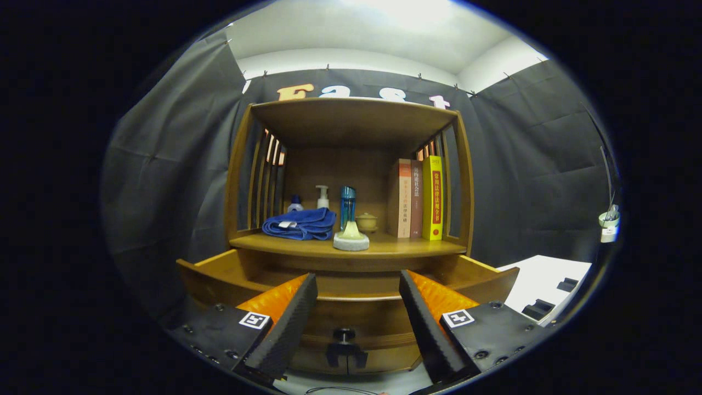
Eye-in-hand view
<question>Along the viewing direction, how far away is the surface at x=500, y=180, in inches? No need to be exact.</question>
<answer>Roughly 43 inches from the viewpoint.</answer>
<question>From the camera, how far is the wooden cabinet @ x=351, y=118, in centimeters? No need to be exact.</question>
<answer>48 centimeters from the camera.</answer>
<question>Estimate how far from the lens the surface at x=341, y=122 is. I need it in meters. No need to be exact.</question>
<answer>I'd estimate 0.50 meters.</answer>
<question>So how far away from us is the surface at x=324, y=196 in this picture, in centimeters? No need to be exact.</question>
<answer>68 centimeters or so.</answer>
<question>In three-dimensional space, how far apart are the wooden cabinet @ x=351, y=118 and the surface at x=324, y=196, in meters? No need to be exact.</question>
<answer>It's about 0.35 meters.</answer>
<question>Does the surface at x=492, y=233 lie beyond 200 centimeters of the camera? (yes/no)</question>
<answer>no</answer>
